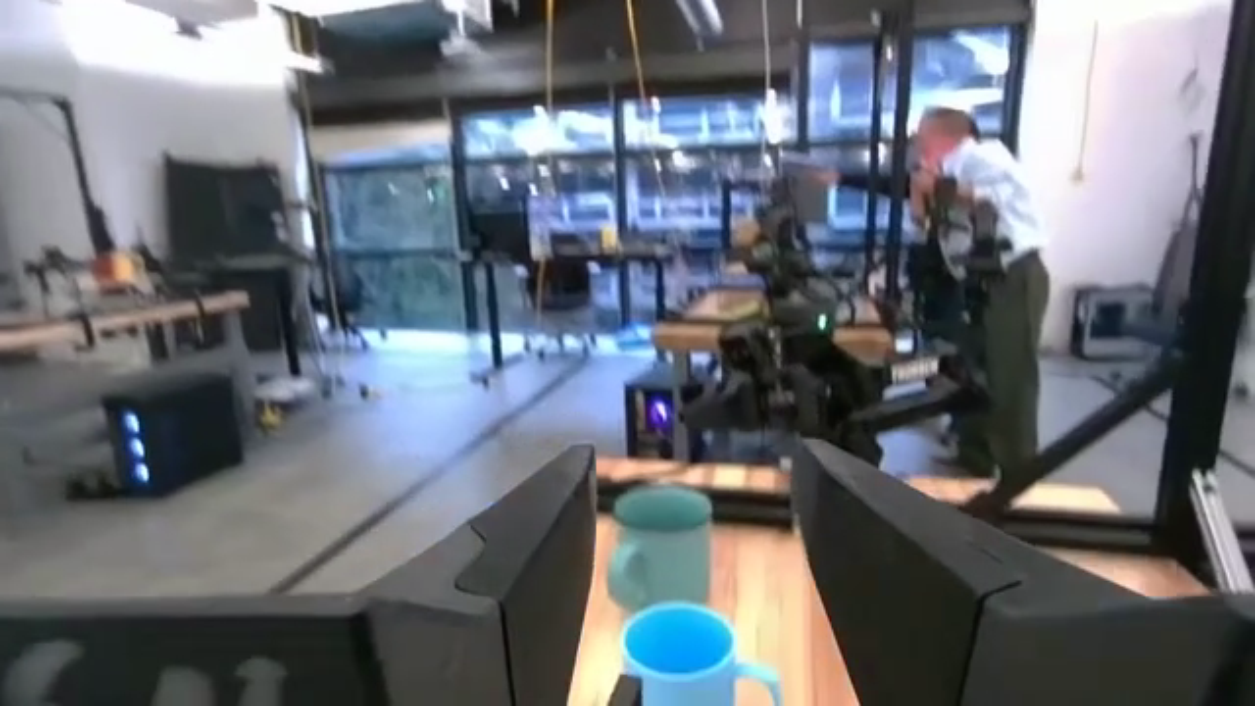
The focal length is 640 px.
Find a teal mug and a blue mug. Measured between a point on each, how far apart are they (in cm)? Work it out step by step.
Teal mug: at (661, 544), depth ≈ 62.7 cm
Blue mug: at (685, 648), depth ≈ 50.6 cm
Offset in the image plane ≈ 5.0 cm
Depth offset = 62.7 - 50.6 = 12.1 cm
Total distance = √(offset in the image plane² + depth offset²) = √(5.0² + 12.1²) = 13.1 cm
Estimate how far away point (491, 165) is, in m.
4.962
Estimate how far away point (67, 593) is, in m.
2.201
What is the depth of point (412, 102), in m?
4.970
